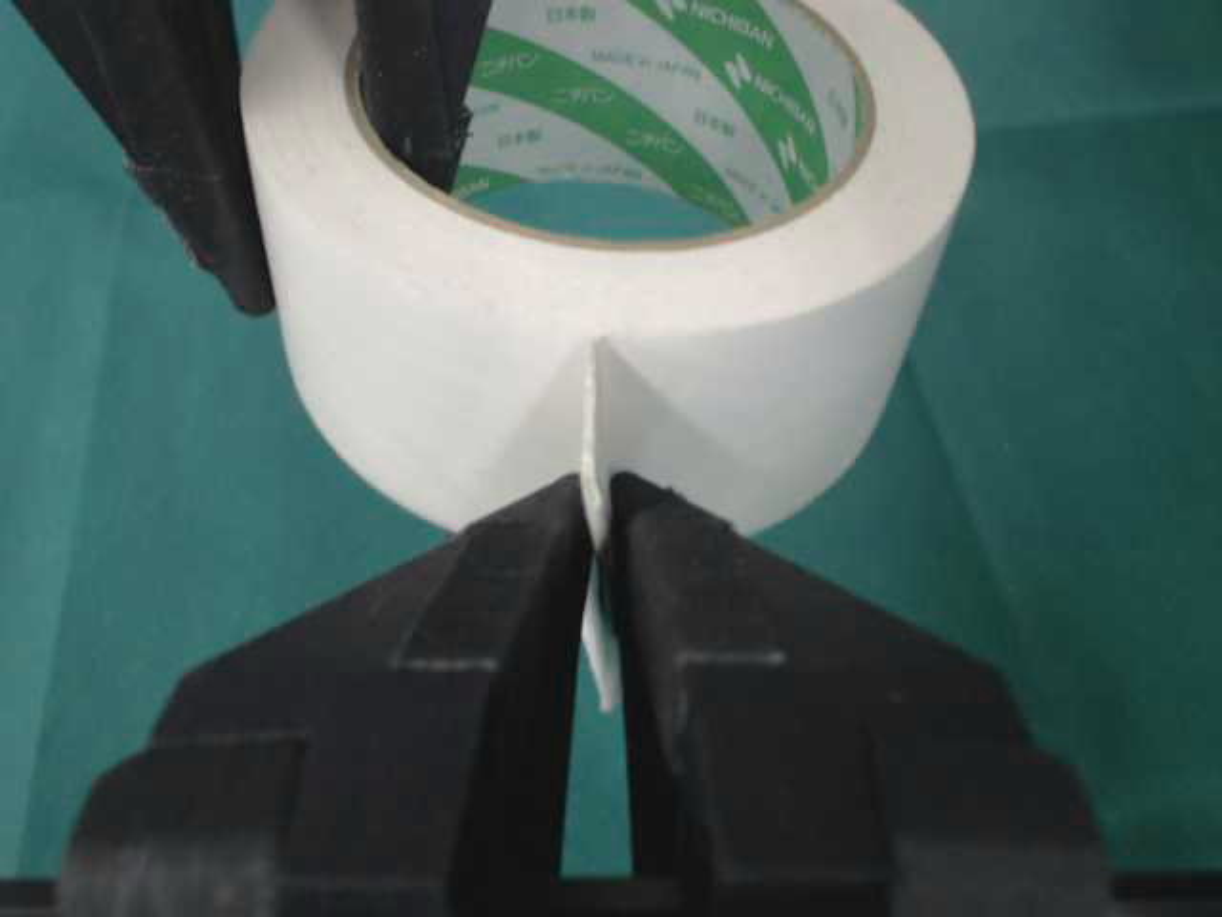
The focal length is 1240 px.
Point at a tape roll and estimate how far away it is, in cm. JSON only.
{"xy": [482, 358], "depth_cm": 14.6}
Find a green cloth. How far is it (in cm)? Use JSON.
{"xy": [1028, 507], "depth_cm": 35.0}
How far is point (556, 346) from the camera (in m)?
0.14
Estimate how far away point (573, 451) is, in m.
0.15
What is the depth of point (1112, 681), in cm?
31.5
